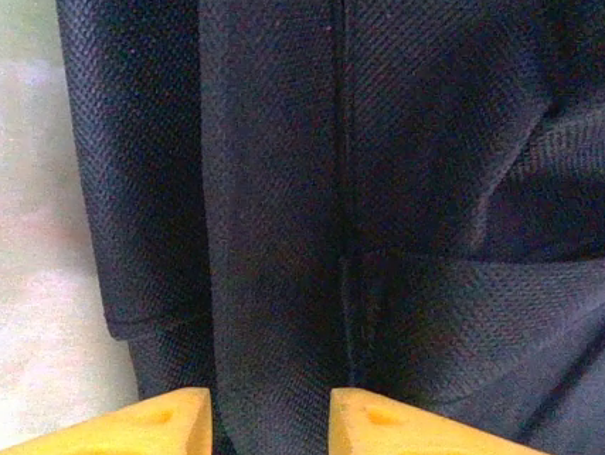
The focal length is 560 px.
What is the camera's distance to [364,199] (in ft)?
0.36

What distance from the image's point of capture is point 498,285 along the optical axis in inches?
3.96

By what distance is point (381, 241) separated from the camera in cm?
11.2

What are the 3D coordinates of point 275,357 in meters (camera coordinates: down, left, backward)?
(0.023, 0.005, -0.099)

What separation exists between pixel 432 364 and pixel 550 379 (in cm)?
11.0

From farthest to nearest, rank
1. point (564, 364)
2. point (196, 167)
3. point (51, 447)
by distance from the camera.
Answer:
1. point (564, 364)
2. point (196, 167)
3. point (51, 447)

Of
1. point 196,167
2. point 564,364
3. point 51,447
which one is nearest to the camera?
point 51,447

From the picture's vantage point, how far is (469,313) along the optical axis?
4.01 inches

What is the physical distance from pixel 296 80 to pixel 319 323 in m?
0.05

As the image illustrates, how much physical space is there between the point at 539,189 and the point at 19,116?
10.2cm

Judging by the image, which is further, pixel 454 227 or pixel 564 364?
pixel 564 364

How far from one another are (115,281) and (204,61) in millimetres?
44

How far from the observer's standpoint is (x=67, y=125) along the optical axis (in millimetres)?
109

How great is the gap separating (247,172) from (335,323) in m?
0.04

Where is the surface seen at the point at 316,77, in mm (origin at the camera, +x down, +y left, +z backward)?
(-25, -2, -93)

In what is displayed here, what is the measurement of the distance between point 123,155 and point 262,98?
2.6 cm

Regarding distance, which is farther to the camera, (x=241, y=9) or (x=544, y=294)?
(x=544, y=294)

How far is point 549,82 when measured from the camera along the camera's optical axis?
0.328 feet

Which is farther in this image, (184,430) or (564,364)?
(564,364)

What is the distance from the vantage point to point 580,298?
11.2 centimetres

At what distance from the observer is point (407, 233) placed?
0.11 m

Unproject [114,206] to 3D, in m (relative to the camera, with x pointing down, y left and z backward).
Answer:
(-0.004, 0.032, -0.094)

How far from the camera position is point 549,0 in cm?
9.8
